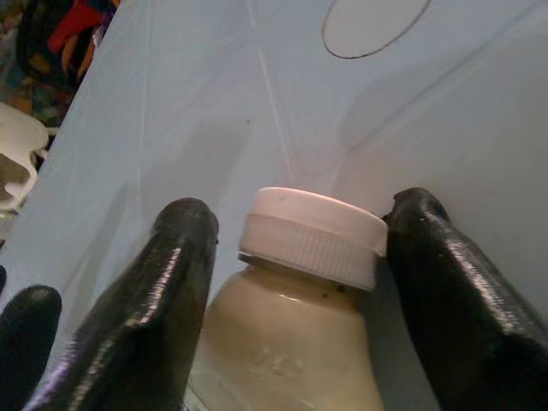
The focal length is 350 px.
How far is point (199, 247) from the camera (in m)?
0.074
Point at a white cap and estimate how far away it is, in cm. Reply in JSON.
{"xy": [313, 234], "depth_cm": 8.3}
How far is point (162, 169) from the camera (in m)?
0.216
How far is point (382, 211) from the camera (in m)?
0.104
